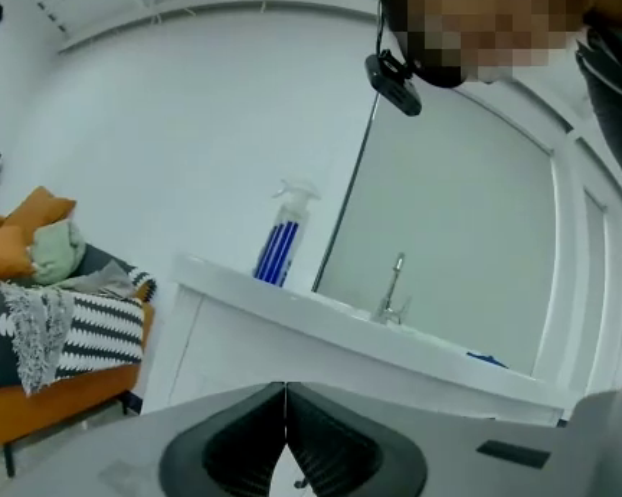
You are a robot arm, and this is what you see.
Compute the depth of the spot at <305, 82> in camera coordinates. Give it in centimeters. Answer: Roughly 104.9 cm.
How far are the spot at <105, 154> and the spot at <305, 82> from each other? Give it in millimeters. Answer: Roughly 1203 mm.
